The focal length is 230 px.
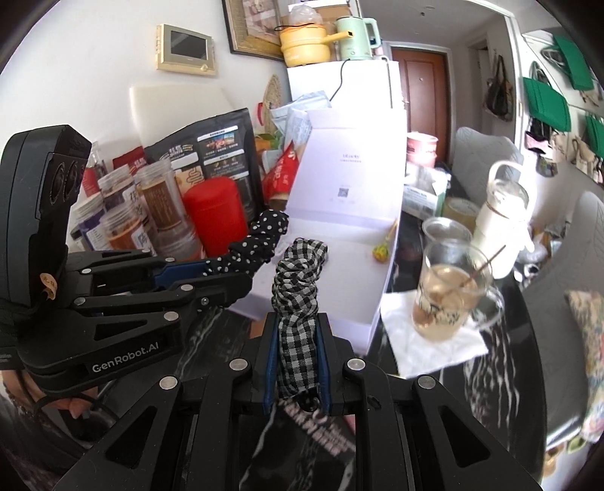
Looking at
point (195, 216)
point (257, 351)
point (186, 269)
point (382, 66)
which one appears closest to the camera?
point (257, 351)

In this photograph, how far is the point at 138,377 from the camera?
25.3 cm

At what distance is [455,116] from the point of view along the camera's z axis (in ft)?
7.802

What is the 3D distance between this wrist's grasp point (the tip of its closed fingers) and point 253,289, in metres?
0.255

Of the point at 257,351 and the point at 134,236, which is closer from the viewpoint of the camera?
the point at 257,351

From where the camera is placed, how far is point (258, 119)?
32.51 inches

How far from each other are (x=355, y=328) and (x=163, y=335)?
199mm

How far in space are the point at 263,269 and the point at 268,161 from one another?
0.362 meters

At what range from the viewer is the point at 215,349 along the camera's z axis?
29.2 centimetres

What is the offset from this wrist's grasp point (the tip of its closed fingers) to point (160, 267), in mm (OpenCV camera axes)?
(-93, -30, 9)

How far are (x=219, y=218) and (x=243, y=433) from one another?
323 millimetres

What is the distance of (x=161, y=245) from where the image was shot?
32.3 centimetres

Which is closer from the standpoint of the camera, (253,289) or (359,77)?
(253,289)

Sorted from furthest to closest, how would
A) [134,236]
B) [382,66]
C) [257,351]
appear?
[382,66] → [134,236] → [257,351]

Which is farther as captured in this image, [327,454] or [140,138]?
[140,138]

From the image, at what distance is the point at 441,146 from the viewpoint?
297.7 cm

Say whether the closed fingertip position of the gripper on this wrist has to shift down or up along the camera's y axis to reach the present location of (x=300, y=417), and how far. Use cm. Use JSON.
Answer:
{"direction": "down", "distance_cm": 12.3}

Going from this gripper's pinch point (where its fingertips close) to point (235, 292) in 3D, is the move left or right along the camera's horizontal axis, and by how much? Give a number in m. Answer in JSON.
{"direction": "left", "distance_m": 0.041}

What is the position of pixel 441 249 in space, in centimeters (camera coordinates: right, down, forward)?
(16.9, -0.9, 23.6)

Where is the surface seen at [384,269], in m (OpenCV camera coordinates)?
(0.145, 0.019, 0.366)

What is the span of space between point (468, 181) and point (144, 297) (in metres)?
0.887

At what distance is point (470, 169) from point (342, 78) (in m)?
0.646

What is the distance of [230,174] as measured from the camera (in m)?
0.448

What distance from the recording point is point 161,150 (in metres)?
0.388

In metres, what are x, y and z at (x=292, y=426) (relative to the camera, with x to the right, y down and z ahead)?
(-0.005, 0.179, 0.201)

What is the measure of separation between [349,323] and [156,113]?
0.588 metres

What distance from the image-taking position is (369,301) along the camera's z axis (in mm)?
320
